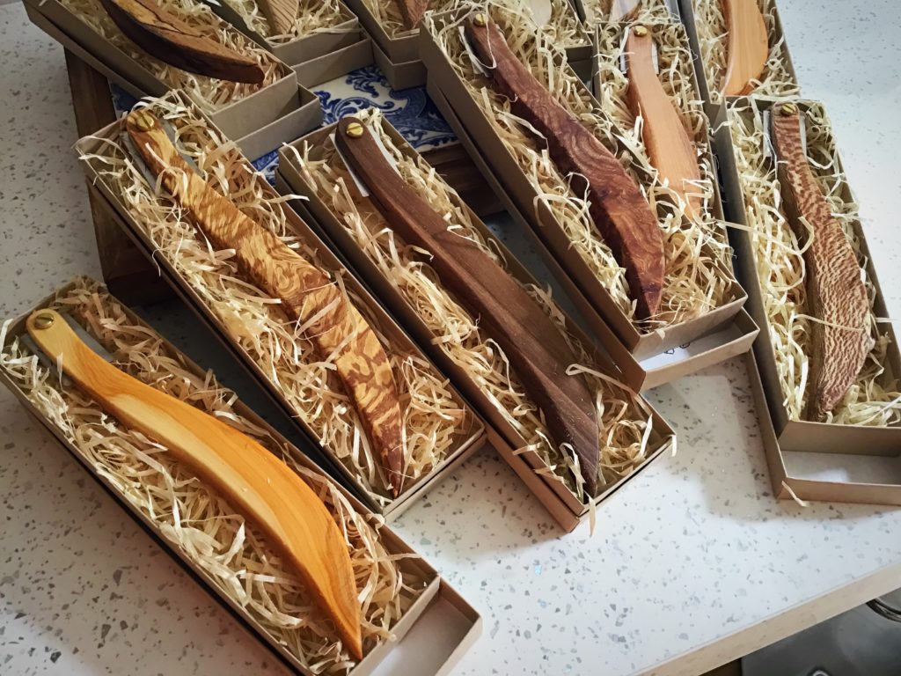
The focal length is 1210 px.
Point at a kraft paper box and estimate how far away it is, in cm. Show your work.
Pixel: (267, 381)
Opposite edges: (83, 140), (447, 475)
Span in pixels = √((447 − 83)² + (475 − 140)²) = 495 px
True span ≈ 22.4 cm
Distance from the camera = focal length × true span ÷ span in pixels = 1210 × 22.4 ÷ 495 = 54.8 cm
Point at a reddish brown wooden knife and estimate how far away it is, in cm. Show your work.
Pixel: (484, 298)
Opposite edges: (343, 120), (595, 490)
Span in pixels = √((595 − 343)² + (490 − 120)²) = 448 px
True span ≈ 21.0 cm
Distance from the camera = focal length × true span ÷ span in pixels = 1210 × 21.0 ÷ 448 = 56.7 cm
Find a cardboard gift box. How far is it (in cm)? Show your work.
Pixel: (249, 341)
Opposite edges: (105, 128), (440, 479)
Span in pixels = √((440 − 105)² + (479 − 128)²) = 485 px
True span ≈ 21.9 cm
Distance from the camera = focal length × true span ÷ span in pixels = 1210 × 21.9 ÷ 485 = 54.6 cm
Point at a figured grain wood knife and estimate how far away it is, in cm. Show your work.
Pixel: (290, 289)
Opposite edges: (134, 113), (401, 486)
Span in pixels = √((401 − 134)² + (486 − 113)²) = 459 px
True span ≈ 21.1 cm
Distance from the camera = focal length × true span ÷ span in pixels = 1210 × 21.1 ÷ 459 = 55.6 cm
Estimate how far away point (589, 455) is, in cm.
53.2
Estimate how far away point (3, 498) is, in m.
0.545
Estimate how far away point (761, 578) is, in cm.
55.0
